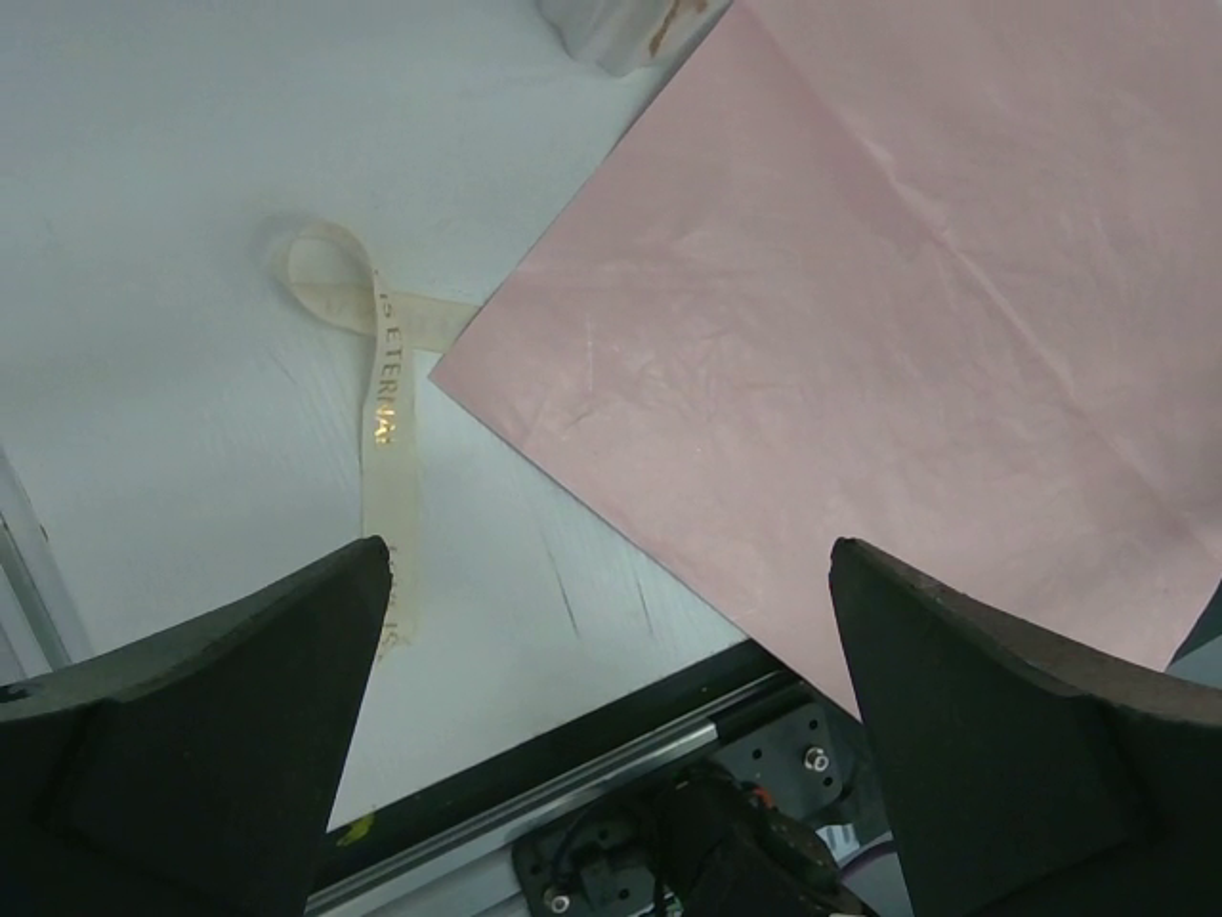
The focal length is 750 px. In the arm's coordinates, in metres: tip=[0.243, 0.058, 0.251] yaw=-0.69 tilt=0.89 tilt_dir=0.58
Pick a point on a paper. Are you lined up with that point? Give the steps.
Paper: pixel (884, 287)
Where the gripper would land, going straight down: (452, 482)
Offset right in the image ≈ 0.253 m
Offset up in the image ≈ 0.109 m
Image right, in the arm's axes = (cos(yaw), sin(yaw)) = (cos(-0.69), sin(-0.69)) = (0.771, -0.637)
Image up, in the arm's axes = (-sin(yaw), cos(yaw)) = (0.637, 0.771)
Move = offset right * image right + offset up * image up = 0.253 * (0.771, -0.637) + 0.109 * (0.637, 0.771) = (0.264, -0.077) m
New position = tip + move = (0.243, 0.058) + (0.264, -0.077) = (0.507, -0.019) m
Distance to move = sqrt(0.264^2 + (-0.077)^2) = 0.275 m
Lined up (within 0.02 m)? 0.275 >= 0.02, so no
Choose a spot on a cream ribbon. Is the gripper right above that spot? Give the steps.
Cream ribbon: pixel (405, 323)
Where the gripper would land, going straight down: (452, 482)
Offset right in the image ≈ -0.021 m
Offset up in the image ≈ 0.076 m
Image right, in the arm's axes = (cos(yaw), sin(yaw)) = (cos(-0.69), sin(-0.69)) = (0.771, -0.637)
Image up, in the arm's axes = (-sin(yaw), cos(yaw)) = (0.637, 0.771)
Move = offset right * image right + offset up * image up = -0.021 * (0.771, -0.637) + 0.076 * (0.637, 0.771) = (0.032, 0.072) m
New position = tip + move = (0.243, 0.058) + (0.032, 0.072) = (0.275, 0.130) m
Distance to move = sqrt(0.032^2 + 0.072^2) = 0.079 m
Lined up (within 0.02 m)? 0.079 >= 0.02, so no
